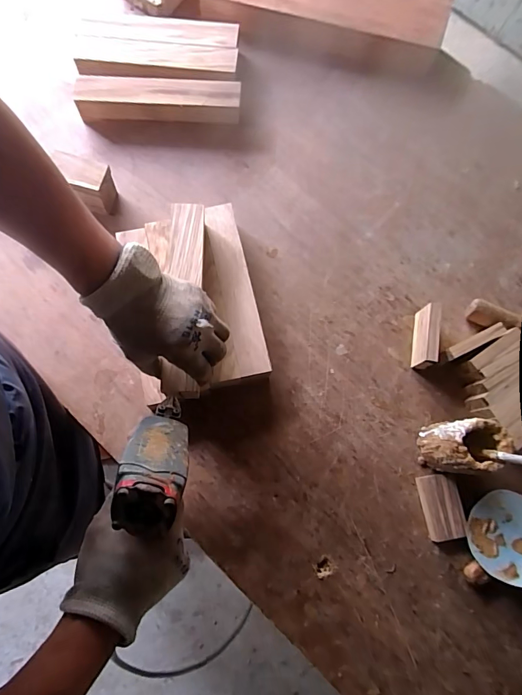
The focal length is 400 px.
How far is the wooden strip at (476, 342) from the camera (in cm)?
52.9
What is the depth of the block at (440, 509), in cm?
52.6
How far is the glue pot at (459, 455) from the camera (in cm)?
50.3
